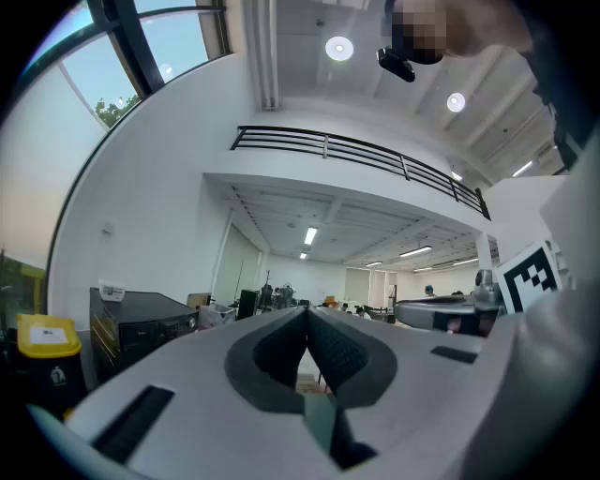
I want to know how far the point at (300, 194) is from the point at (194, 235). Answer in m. Around 1.794 meters
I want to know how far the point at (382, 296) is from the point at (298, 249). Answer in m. Around 5.004 meters
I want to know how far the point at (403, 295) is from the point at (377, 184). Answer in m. Around 7.380 meters
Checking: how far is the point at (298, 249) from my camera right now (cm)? Around 588.9 centimeters
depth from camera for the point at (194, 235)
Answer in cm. Around 173.8 centimeters
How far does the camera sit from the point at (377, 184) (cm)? Around 175.5 centimeters
